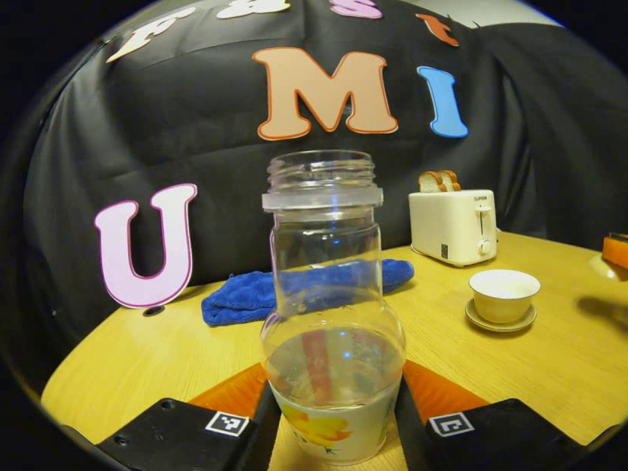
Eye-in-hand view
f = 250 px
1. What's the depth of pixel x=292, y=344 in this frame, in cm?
8.3 cm
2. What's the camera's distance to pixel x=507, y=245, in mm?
546 mm
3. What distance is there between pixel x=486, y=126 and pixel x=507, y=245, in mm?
532 mm
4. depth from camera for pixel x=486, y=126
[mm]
670 mm
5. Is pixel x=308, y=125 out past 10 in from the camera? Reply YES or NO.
YES
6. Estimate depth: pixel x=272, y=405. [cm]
8.6 cm
